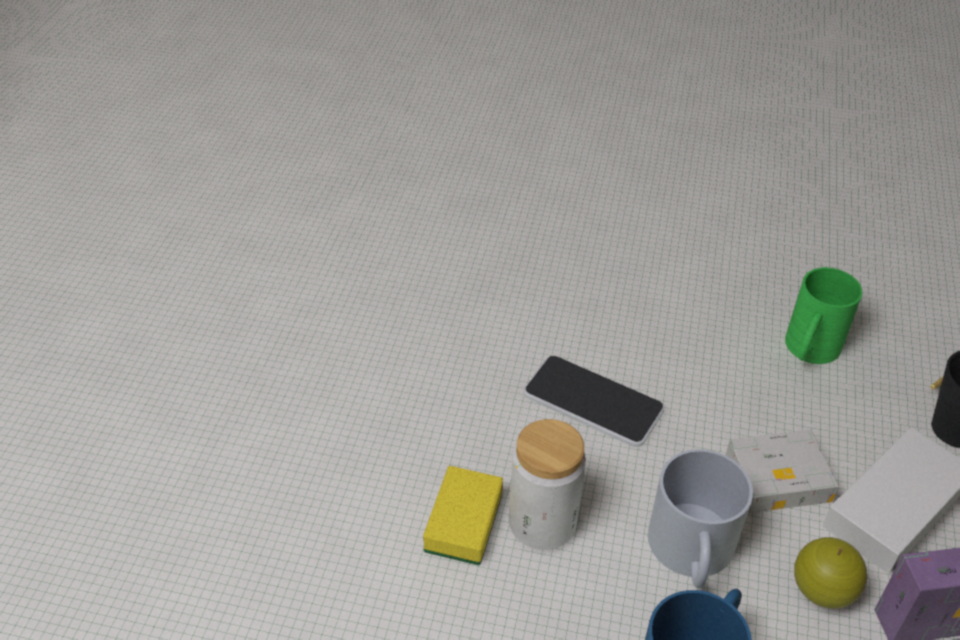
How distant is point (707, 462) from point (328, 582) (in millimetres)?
393

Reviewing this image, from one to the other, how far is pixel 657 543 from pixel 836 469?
9.41 inches

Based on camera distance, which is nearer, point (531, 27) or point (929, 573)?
point (929, 573)

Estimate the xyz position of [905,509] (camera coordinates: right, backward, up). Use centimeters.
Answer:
(42.9, -111.0, -19.1)

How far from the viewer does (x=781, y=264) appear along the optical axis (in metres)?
1.426

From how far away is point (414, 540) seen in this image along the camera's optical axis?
1113 millimetres

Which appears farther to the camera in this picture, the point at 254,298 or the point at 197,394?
the point at 254,298

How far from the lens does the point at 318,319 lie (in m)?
1.335

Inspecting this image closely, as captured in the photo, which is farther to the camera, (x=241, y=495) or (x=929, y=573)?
(x=241, y=495)

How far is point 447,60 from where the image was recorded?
175.8 cm

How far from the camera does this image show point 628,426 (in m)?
1.216

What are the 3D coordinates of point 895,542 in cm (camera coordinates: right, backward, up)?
(40.9, -108.2, -21.9)

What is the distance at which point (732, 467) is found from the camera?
108.2 centimetres

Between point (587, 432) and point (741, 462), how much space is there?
170 mm

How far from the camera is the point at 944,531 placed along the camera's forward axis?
1135mm

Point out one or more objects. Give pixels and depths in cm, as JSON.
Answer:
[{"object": "sponge", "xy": [463, 515], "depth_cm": 109.9}, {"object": "mug", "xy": [698, 617], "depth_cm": 100.0}]

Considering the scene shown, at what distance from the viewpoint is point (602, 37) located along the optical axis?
5.969ft

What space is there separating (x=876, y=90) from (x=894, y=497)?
0.834m
